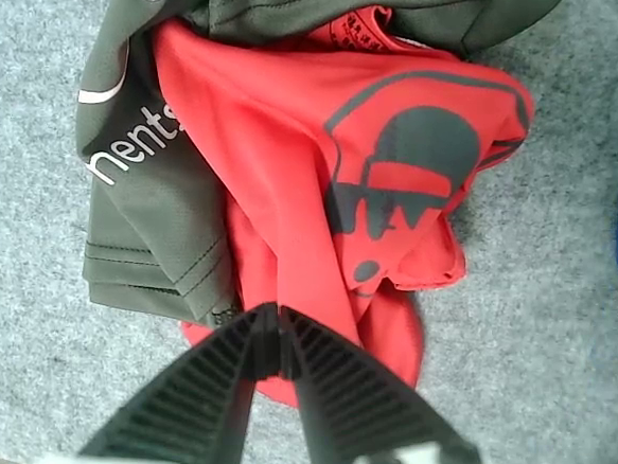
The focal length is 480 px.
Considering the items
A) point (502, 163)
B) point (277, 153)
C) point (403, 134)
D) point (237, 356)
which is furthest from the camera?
point (502, 163)

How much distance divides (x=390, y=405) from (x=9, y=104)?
0.25 m

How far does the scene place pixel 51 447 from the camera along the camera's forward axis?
0.28m

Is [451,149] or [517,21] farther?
[517,21]

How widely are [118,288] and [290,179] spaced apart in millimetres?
107

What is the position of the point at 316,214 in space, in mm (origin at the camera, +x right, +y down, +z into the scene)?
(3, -6, 173)

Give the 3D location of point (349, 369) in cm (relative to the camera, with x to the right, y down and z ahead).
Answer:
(0.8, 2.8, 9.9)

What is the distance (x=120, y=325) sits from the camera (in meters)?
0.26

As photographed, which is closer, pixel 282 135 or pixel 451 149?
pixel 451 149

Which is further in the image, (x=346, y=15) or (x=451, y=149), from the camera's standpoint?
(x=346, y=15)

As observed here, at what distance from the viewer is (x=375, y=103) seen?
16.2cm

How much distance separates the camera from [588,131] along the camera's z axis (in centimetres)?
21.4

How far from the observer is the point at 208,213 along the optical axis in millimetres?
197

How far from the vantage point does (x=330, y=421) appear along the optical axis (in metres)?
0.09

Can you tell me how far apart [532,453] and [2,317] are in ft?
0.97

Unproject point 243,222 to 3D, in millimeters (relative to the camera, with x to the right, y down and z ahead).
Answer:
(-28, -4, 205)

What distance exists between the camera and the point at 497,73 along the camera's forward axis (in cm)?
17.3

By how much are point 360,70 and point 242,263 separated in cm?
9.2

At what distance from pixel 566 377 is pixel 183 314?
7.44 inches

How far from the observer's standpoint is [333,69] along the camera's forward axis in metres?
0.17

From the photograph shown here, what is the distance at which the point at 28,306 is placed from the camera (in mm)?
268

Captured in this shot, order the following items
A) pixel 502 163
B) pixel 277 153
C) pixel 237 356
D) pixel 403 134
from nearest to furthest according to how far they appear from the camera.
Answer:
pixel 237 356 → pixel 403 134 → pixel 277 153 → pixel 502 163

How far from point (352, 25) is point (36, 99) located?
16.5 centimetres
